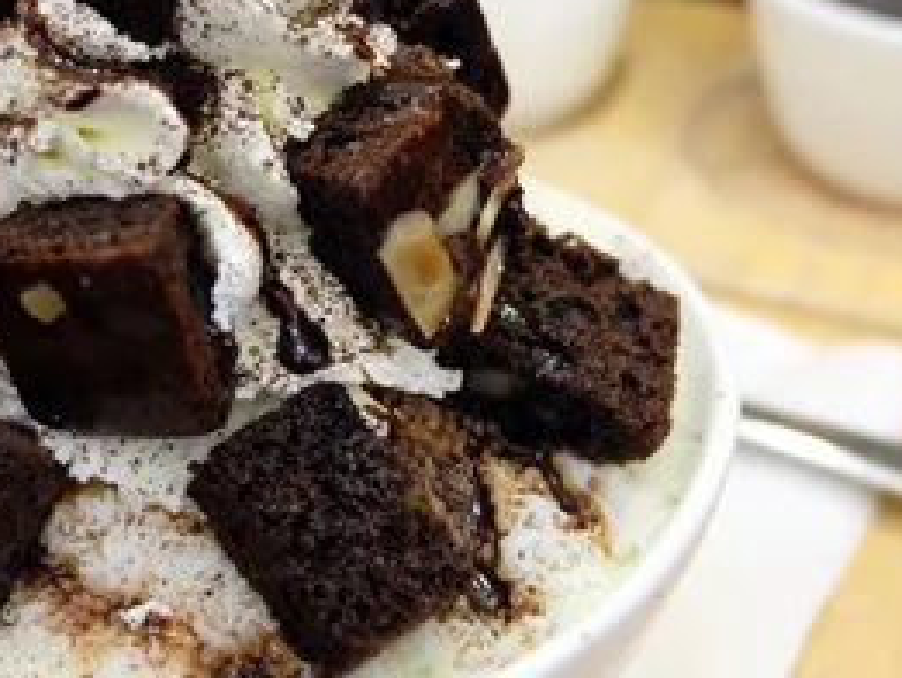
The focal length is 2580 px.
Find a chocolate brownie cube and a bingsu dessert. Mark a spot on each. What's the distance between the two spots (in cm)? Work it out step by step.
Chocolate brownie cube: pixel (343, 520), depth ≈ 36.5 cm
Bingsu dessert: pixel (157, 337), depth ≈ 36.1 cm
Offset across the image ≈ 3.7 cm
Depth offset = 36.5 - 36.1 = 0.4 cm
Total distance = √(offset across the image² + depth offset²) = √(3.7² + 0.4²) = 3.7 cm
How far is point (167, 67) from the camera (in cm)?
38.9
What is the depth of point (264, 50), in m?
0.39
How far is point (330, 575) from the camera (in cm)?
36.3
